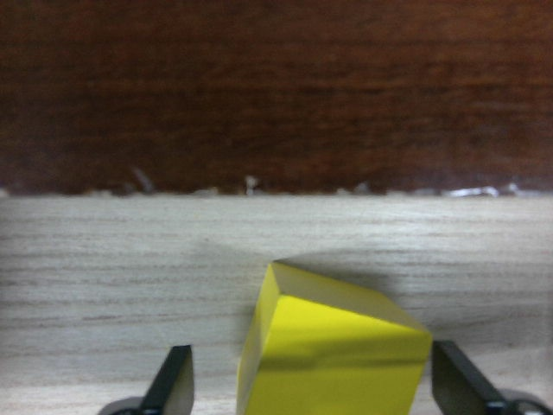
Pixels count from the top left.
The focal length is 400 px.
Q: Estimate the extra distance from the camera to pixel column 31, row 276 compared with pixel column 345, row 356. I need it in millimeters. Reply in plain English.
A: Just about 32 millimeters.
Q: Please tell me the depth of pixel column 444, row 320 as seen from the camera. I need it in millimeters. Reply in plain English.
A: It's 174 millimeters away.
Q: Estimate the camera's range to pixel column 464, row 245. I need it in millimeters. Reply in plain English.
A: The depth is 172 millimeters.
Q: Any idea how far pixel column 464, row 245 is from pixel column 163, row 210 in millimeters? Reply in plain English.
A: It comes to 127 millimeters.
